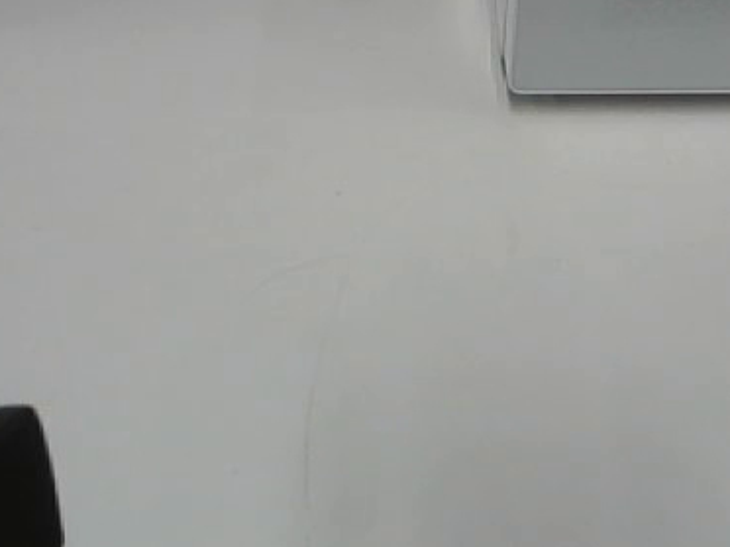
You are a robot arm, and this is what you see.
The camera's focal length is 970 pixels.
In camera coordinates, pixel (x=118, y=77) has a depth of 58 cm.
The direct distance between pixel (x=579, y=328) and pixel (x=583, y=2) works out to 17 cm.
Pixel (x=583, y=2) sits 49 cm from the camera.
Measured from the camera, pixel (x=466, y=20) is 60 cm away.
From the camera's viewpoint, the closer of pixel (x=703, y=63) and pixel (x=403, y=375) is pixel (x=403, y=375).
